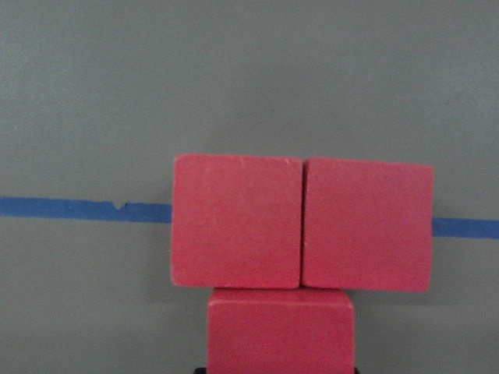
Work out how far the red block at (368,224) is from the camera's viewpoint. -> 14.1cm.
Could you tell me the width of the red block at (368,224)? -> 5.0cm.
